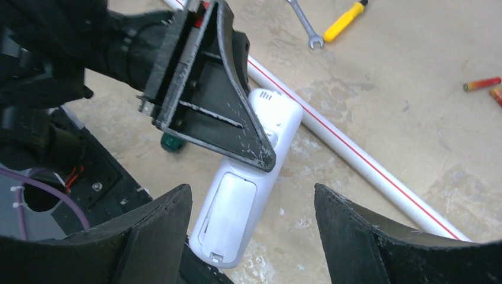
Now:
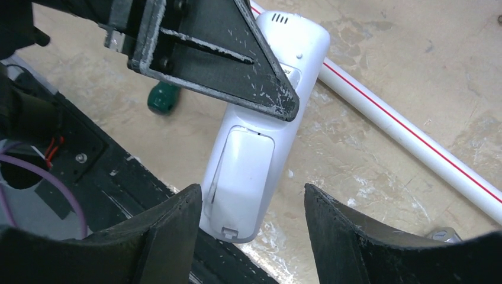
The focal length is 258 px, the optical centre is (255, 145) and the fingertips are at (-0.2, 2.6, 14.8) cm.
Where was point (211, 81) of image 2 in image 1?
[211, 138]
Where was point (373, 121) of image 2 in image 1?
[356, 168]
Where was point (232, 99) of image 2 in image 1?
[226, 153]
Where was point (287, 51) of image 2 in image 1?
[270, 120]
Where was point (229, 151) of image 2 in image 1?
[221, 192]
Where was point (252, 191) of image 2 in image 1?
[237, 225]
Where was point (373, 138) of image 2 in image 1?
[356, 183]
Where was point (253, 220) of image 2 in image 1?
[236, 248]
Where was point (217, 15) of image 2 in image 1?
[220, 92]
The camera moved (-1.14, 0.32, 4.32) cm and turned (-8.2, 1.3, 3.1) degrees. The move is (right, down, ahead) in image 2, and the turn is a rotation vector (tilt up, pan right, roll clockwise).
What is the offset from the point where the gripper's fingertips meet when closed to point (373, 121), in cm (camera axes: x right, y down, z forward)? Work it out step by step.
Same point in image 1: (356, 168)
Lens distortion: small
Corrected for the turn = (356, 168) rotated by (8.2, -1.3, -3.1) degrees = (349, 126)
Parallax in x = 349 − 373 = -24 px
Pixels from centre = 349 − 255 = 94 px
Depth = (focal length × move right − pixels from centre × move ahead) ÷ parallax = (258 × (-1.14) − 94 × 4.32) ÷ (-24) = (-294.12 − 406.08) ÷ (-24) = -700.2 ÷ (-24) = 29.2 cm
Right of the camera = (x − centre x) × depth ÷ focal length = (373 − 255) × 29.2 ÷ 258 = 13.4 cm
Down from the camera = (y − centre y) × depth ÷ focal length = (121 − 145) × 29.2 ÷ 258 = -2.7 cm
From the fingertips = (right, down, depth) − fingertips = (13.4, -2.7, 29.2) − (-0.2, 2.6, 14.8) = (13.6, -5.3, 14.4) cm
Between the fingers? no
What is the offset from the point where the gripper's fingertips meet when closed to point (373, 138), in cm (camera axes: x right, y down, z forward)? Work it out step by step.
Same point in image 1: (356, 183)
Lens distortion: small
Corrected for the turn = (356, 183) rotated by (8.2, -1.3, -3.1) degrees = (349, 140)
Parallax in x = 349 − 373 = -24 px
Pixels from centre = 349 − 255 = 94 px
Depth = (focal length × move right − pixels from centre × move ahead) ÷ parallax = (258 × (-1.14) − 94 × 4.32) ÷ (-24) = (-294.12 − 406.08) ÷ (-24) = -700.2 ÷ (-24) = 29.2 cm
Right of the camera = (x − centre x) × depth ÷ focal length = (373 − 255) × 29.2 ÷ 258 = 13.4 cm
Down from the camera = (y − centre y) × depth ÷ focal length = (138 − 145) × 29.2 ÷ 258 = -0.8 cm
From the fingertips = (right, down, depth) − fingertips = (13.4, -0.8, 29.2) − (-0.2, 2.6, 14.8) = (13.6, -3.4, 14.4) cm
Between the fingers? no
